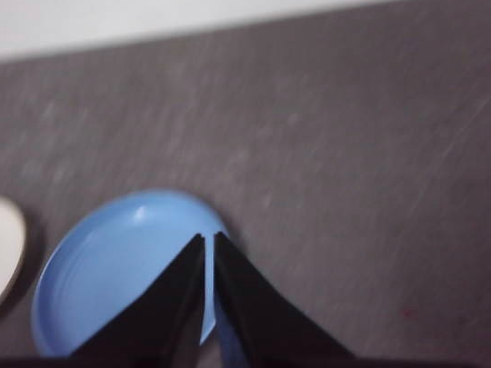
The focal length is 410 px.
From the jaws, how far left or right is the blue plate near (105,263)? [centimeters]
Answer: left by 10.6 centimeters
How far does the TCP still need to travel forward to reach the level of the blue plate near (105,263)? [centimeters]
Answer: 25.4 centimeters
